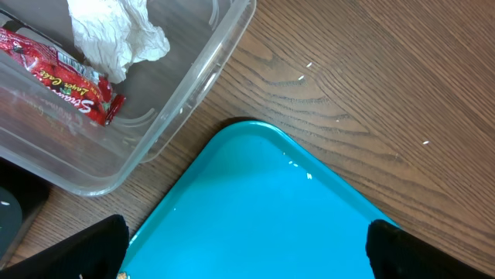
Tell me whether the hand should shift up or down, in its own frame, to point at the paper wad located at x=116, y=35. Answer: For pointing at the paper wad located at x=116, y=35, the required vertical shift in gripper coordinates is up.
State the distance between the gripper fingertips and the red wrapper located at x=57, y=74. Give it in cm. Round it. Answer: The fingertips are 19 cm from the red wrapper located at x=57, y=74.
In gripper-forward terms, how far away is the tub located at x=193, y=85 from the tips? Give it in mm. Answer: 64 mm forward.
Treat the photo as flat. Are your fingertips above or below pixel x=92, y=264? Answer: In the photo, the fingertips are above pixel x=92, y=264.
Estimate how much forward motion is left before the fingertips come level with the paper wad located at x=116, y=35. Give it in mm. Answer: Looks like 121 mm.
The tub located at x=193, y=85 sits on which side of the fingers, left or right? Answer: Left, that's it.
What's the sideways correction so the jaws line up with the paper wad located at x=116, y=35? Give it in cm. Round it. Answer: Should be 9 cm left.
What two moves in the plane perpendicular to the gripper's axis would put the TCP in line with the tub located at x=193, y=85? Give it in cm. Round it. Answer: The in-plane displacement from the gripper axis to the tub located at x=193, y=85 amounts to 3 cm left and 4 cm up.
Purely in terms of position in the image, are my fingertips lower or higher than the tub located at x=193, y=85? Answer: The fingertips are lower in the image.
